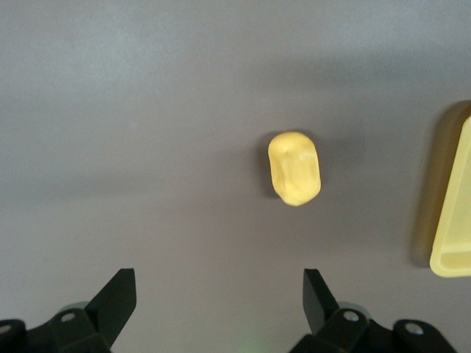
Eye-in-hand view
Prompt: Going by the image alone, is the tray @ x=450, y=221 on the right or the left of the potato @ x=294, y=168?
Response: right

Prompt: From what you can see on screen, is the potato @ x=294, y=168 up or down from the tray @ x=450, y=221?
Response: up

